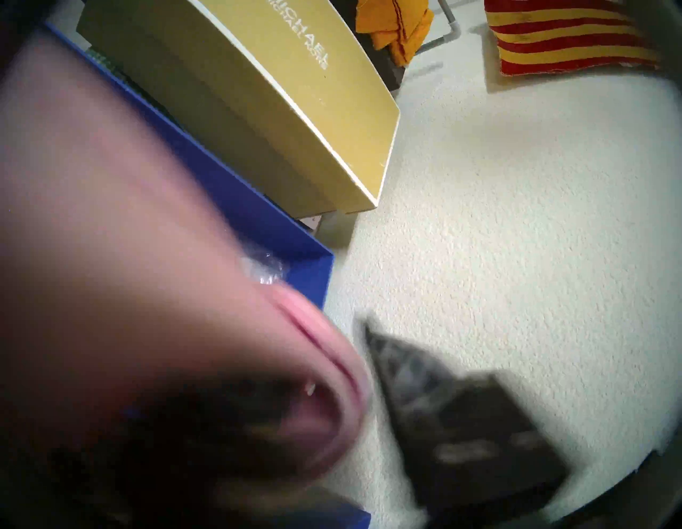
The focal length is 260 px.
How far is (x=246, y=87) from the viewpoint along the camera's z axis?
0.156 m

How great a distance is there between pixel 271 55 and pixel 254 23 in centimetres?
2.4

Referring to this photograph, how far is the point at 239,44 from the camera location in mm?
133

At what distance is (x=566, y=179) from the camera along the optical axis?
0.700 ft

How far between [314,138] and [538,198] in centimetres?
21.2

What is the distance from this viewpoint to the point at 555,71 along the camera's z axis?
264mm

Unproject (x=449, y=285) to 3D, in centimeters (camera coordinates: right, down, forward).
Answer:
(10.2, 2.4, 23.3)

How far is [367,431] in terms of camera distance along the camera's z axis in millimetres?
203

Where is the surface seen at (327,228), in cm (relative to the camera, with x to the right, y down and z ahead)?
(-1.5, -4.7, 38.2)

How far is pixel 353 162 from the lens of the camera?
213mm

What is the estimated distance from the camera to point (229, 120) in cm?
18.5

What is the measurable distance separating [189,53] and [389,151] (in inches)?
7.63

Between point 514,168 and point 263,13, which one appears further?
point 514,168

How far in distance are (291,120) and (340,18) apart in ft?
0.470

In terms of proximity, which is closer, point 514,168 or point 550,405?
point 550,405

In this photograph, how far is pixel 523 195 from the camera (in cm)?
23.3

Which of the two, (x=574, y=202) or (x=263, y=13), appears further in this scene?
(x=574, y=202)
